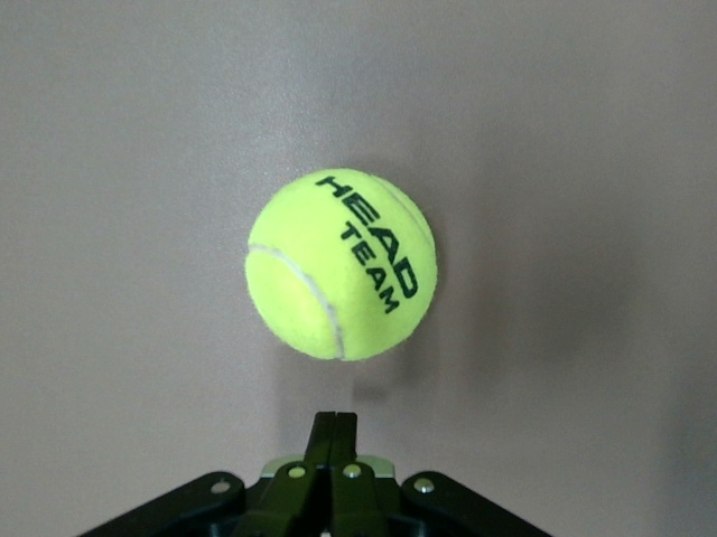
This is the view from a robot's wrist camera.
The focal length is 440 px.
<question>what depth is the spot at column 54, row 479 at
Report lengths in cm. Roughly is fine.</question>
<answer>20 cm.</answer>
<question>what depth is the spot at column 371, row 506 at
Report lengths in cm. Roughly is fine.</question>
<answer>10 cm.</answer>
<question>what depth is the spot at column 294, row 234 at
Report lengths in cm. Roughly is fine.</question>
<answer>11 cm.</answer>
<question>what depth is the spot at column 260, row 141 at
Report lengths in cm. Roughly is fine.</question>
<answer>17 cm.</answer>
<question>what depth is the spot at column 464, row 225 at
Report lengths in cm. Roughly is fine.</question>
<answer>17 cm.</answer>
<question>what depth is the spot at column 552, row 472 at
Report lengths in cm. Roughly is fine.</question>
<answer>19 cm.</answer>
